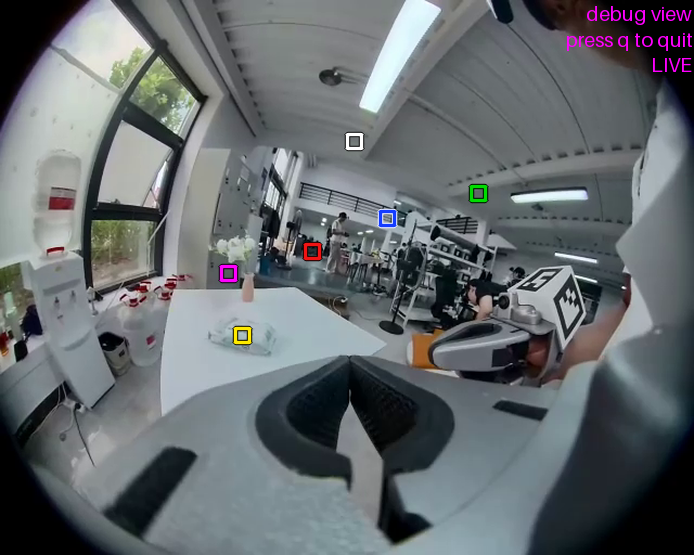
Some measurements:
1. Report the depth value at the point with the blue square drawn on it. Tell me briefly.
Roughly 4.68 metres.
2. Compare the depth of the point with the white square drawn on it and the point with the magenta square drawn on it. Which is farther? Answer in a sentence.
The point with the white square drawn on it is the more distant one.
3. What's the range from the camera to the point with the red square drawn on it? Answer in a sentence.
The camera is 4.51 metres from the point with the red square drawn on it.
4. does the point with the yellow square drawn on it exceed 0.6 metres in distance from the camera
No
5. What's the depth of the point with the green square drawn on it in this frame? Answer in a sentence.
The camera is 2.56 metres from the point with the green square drawn on it.
